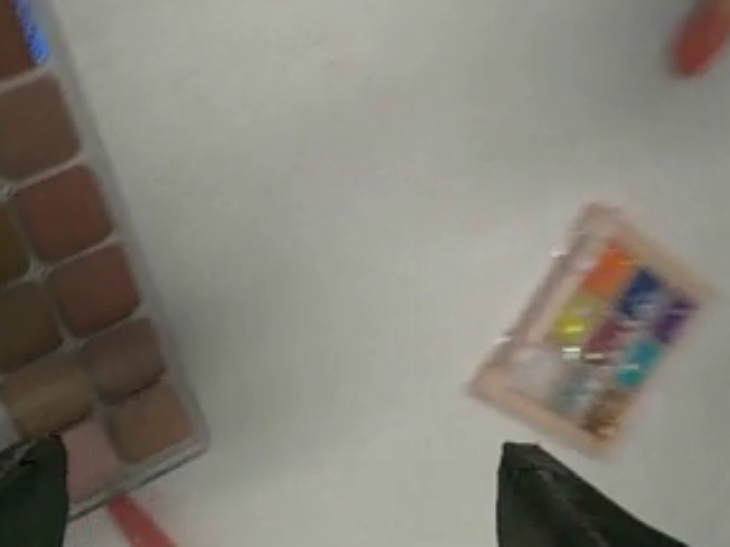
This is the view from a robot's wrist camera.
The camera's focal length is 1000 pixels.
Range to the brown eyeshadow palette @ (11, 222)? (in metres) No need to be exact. Roughly 0.22 m.
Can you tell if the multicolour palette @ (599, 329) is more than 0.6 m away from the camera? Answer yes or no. No.
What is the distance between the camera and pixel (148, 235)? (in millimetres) Roughly 242 mm.
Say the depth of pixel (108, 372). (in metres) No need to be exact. Roughly 0.25 m.
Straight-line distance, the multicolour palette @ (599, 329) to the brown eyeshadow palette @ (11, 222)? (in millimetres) Roughly 193 mm.
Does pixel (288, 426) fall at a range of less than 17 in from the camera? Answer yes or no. Yes.
